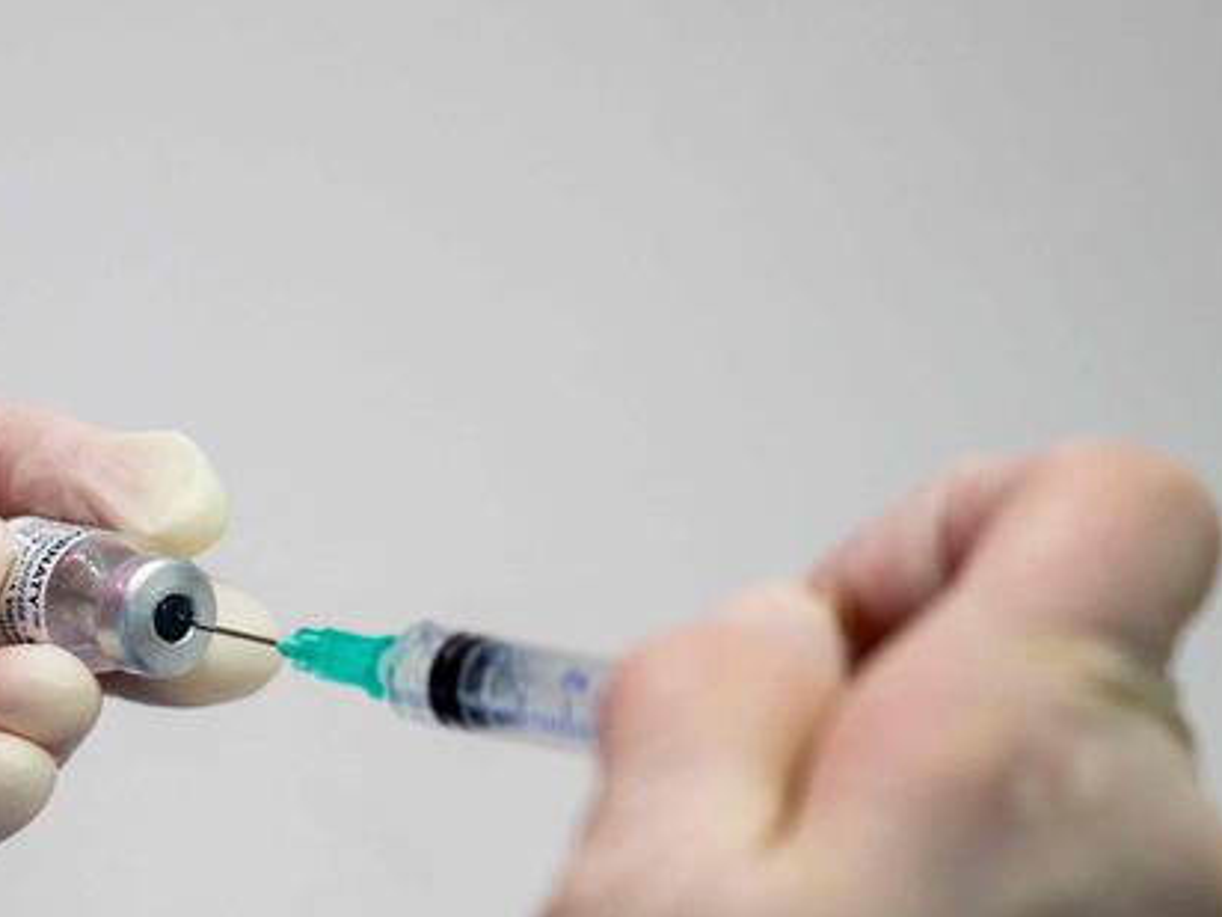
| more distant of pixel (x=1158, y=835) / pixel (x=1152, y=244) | pixel (x=1152, y=244) |
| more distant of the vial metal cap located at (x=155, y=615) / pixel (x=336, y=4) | pixel (x=336, y=4) |
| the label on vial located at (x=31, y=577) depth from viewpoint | 33.4 centimetres |
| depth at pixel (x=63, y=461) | 35.5 centimetres |
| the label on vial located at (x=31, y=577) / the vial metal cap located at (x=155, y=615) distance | 1.9 centimetres |
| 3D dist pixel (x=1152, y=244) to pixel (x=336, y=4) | 13.2 centimetres |
